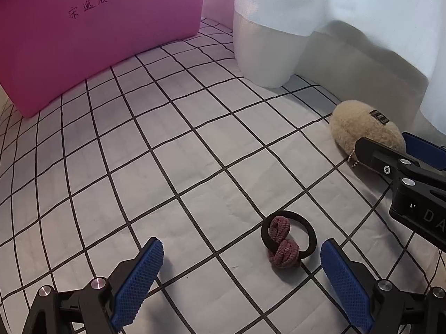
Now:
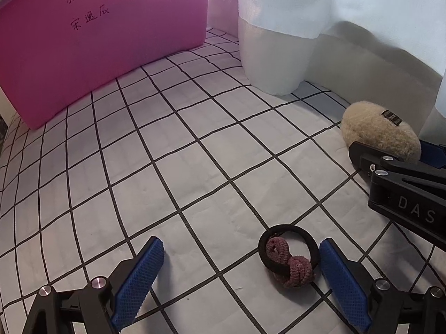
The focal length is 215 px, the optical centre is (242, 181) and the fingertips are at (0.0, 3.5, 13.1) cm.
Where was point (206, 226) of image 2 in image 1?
[203, 210]
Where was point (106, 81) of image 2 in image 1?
[100, 69]
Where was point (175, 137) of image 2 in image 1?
[171, 126]
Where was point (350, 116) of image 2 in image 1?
[339, 113]
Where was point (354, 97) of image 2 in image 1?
[342, 93]
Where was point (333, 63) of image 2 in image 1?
[323, 59]
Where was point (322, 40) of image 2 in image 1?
[315, 38]
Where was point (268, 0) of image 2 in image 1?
out of view
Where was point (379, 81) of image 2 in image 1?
[367, 80]
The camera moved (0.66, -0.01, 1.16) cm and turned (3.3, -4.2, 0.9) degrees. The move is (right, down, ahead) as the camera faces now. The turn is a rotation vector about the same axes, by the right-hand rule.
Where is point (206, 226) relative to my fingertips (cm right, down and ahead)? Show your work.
In image 1: (203, 210)
Lens distortion: small
Without the rotation = (203, 210) rotated by (-3.3, 4.2, -0.9) degrees = (219, 223)
Parallax in x = 219 - 206 = 13 px
Pixels from centre = 219 - 242 = -23 px
Depth = (focal length × move right - pixels from centre × move ahead) / parallax = (215 × 0.66 - (-23) × 1.16) / 13 = (141.9 - (-26.68)) / 13 = 168.58 / 13 = 13.0 cm
Right of the camera = (x - centre x) × depth / focal length = (206 - 242) × 13.0 / 215 = -2.2 cm
Down from the camera = (y - centre y) × depth / focal length = (226 - 181) × 13.0 / 215 = 2.7 cm
Offset = (right, down, depth) - fingertips = (-2.2, 2.7, 13.0) - (0.0, 3.5, 13.1) = (-2.2, -0.8, -0.1) cm
Between the fingers? maybe
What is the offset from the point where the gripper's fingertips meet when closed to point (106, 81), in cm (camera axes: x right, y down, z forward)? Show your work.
In image 1: (100, 69)
Lens distortion: too large to triangulate
Estimated depth ≈ 21.7 cm
Right of the camera ≈ -17.9 cm
Down from the camera ≈ -13.1 cm
Offset = (right, down, depth) - fingertips = (-17.9, -13.1, 21.7) - (0.0, 3.5, 13.1) = (-17.9, -16.6, 8.6) cm
Between the fingers? no
